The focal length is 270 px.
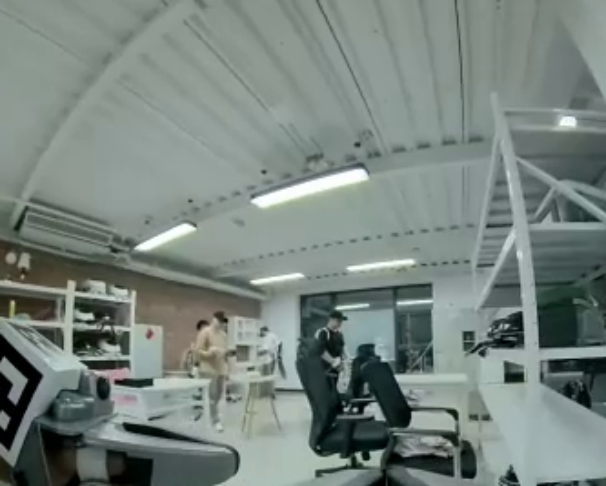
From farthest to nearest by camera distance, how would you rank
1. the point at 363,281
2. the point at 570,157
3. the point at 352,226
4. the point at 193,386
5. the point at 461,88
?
the point at 363,281, the point at 352,226, the point at 193,386, the point at 461,88, the point at 570,157

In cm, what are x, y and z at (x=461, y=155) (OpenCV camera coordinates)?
(135.4, -87.5, 230.5)

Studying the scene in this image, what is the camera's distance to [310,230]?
4.514 m

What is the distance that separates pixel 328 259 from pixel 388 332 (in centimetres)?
175.2

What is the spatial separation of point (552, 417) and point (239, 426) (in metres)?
3.849

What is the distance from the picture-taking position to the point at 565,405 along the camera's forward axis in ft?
3.169

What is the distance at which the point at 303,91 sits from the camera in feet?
7.101

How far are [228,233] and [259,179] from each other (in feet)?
5.379

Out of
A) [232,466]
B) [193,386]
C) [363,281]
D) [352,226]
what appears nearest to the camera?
[232,466]

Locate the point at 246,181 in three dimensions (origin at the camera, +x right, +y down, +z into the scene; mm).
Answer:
(-636, -699, 3339)

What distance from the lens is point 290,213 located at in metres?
4.015

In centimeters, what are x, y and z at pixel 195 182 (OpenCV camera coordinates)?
(-121.9, -70.6, 334.9)

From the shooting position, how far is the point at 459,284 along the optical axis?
440.5 centimetres

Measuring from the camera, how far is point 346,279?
5.254 metres

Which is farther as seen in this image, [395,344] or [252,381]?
[395,344]

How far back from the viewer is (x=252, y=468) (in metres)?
2.008

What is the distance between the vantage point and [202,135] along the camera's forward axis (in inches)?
104.21

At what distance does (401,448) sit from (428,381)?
1056 millimetres

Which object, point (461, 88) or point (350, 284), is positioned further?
point (350, 284)

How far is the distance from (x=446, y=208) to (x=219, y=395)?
4.038m

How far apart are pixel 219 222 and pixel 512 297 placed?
3888 millimetres

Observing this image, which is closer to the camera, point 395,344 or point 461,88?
point 461,88

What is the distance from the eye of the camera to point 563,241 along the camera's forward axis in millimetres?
733
